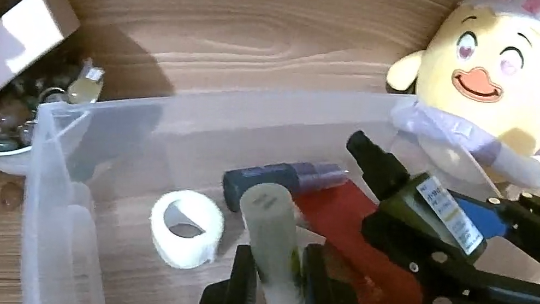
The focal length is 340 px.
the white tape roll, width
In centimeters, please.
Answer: Roughly 3.8 cm.
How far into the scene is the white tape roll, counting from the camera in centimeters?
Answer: Roughly 18.0 cm.
